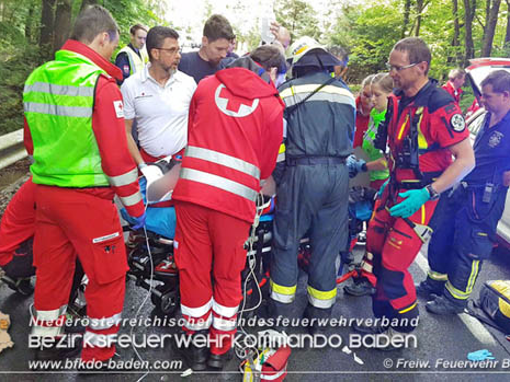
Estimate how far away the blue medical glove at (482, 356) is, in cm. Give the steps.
Endpoints: (467, 357), (492, 353)
Real span ≈ 19.4 cm
Apparent span = √((492 − 467)² + (357 − 353)²) = 25 px
Focal length ≈ 400 px
Distance = focal length × real span / apparent span = 400 × 19.4 / 25 = 310.4 cm
